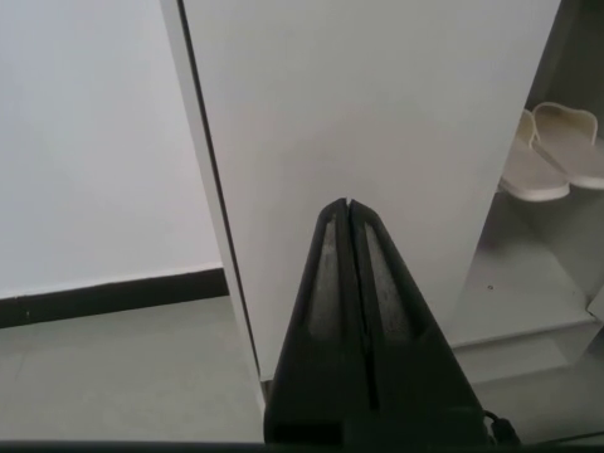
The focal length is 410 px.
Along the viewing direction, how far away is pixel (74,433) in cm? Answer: approximately 61.2 cm
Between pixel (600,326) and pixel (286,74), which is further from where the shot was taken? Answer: pixel (600,326)
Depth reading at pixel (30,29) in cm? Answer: approximately 48.4 cm
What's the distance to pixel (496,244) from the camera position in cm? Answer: approximately 69.0 cm
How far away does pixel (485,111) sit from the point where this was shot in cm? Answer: approximately 30.9 cm
